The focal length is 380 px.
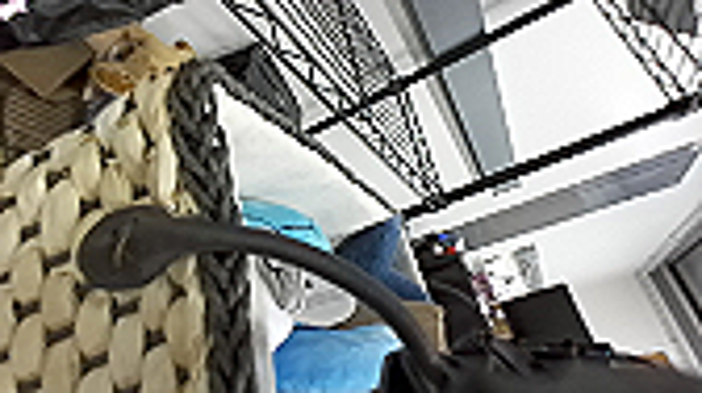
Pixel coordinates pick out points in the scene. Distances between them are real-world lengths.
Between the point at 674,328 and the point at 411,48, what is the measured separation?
4.43 metres

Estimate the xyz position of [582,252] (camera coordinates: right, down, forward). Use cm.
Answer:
(184.0, 35.7, 289.9)

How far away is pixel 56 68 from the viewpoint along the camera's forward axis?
526mm

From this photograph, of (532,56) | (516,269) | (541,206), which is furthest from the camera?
(516,269)

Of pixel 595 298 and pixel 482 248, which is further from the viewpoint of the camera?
pixel 595 298

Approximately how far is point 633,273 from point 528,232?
2.77 m

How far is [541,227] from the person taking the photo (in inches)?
85.98

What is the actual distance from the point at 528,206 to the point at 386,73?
1.30 metres

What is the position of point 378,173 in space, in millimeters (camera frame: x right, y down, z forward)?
(117, -123, 1375)

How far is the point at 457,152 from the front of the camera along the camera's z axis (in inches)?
52.51

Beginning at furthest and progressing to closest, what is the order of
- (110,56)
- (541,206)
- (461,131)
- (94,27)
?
(541,206) > (461,131) > (110,56) > (94,27)

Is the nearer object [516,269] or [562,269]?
[516,269]

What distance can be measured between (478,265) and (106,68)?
2323 mm

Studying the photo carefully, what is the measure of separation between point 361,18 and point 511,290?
2.82 m

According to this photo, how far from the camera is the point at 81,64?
0.53m

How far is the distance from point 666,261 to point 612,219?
2.13 m

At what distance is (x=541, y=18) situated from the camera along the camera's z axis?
79.1 cm

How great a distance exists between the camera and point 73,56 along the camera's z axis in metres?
0.51

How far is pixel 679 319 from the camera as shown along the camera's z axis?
3669 mm

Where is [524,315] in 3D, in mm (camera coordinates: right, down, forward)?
(964, 588, 2021)

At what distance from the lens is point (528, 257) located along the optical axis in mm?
2506

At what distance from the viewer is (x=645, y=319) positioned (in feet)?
12.66

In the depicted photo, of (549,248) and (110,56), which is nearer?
(110,56)
